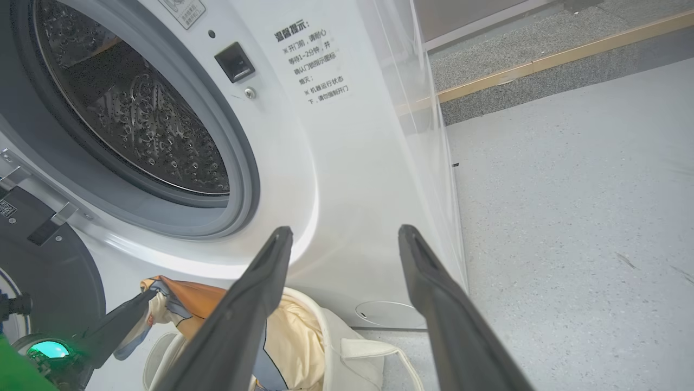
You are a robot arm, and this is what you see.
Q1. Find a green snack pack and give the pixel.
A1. green snack pack not found

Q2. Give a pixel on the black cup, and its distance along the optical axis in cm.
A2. black cup not found

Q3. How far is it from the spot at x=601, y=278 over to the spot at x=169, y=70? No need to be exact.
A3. 63 centimeters

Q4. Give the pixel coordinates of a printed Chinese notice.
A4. x=313, y=59

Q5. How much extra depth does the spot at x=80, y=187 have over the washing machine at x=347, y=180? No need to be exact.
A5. 14 centimeters

